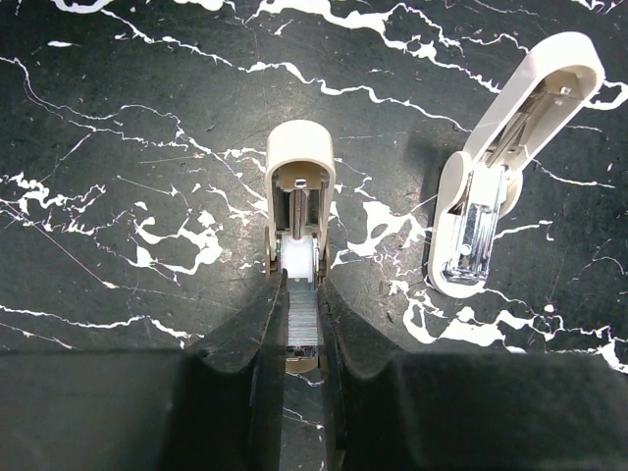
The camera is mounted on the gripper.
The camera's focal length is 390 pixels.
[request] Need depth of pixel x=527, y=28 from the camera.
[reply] roughly 195 mm
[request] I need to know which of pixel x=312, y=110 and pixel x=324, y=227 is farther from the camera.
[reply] pixel x=312, y=110
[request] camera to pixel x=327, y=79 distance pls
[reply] roughly 187 mm
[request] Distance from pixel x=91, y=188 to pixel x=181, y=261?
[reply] roughly 53 mm
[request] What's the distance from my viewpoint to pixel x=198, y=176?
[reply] roughly 181 mm
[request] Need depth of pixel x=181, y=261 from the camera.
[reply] roughly 179 mm
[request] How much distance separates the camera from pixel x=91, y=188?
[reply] roughly 177 mm
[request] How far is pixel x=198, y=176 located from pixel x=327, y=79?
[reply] roughly 78 mm
